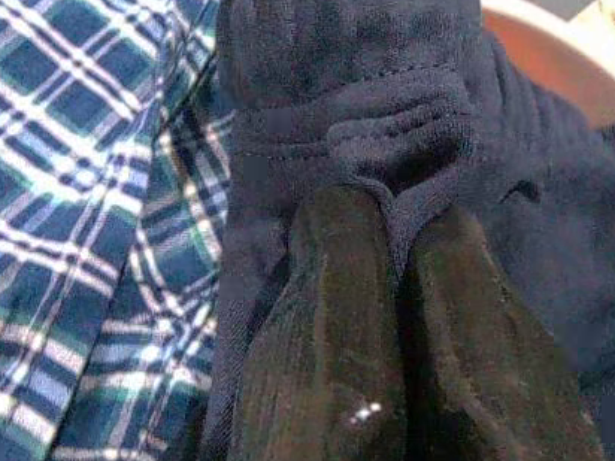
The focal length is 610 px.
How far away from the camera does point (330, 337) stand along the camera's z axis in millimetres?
63

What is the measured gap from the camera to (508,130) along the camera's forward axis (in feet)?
0.425

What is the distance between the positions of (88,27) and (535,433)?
5.21 inches

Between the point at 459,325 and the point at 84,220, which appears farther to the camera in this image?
the point at 84,220

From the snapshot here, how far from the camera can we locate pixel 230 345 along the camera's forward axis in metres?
0.107

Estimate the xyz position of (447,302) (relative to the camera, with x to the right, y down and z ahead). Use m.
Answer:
(0.016, 0.008, 0.069)

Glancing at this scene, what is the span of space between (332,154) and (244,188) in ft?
0.075

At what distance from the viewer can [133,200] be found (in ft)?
0.426

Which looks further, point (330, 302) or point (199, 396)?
point (199, 396)

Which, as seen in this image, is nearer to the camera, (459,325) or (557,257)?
(459,325)

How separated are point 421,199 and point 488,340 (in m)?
0.032

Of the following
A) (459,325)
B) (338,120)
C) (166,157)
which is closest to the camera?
(459,325)

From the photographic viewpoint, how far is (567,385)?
0.065 meters

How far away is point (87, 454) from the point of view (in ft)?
0.399

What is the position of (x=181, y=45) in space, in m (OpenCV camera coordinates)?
(-0.031, -0.046, 0.150)

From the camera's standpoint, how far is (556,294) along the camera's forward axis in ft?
0.394

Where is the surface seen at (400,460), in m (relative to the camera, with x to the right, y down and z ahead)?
(0.009, 0.023, 0.063)

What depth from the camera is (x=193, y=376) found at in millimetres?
126

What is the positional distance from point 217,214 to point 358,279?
0.252 feet

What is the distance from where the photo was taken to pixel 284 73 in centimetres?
11.3

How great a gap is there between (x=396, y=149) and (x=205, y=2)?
8.6cm

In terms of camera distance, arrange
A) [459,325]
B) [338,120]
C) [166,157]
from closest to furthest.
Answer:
1. [459,325]
2. [338,120]
3. [166,157]
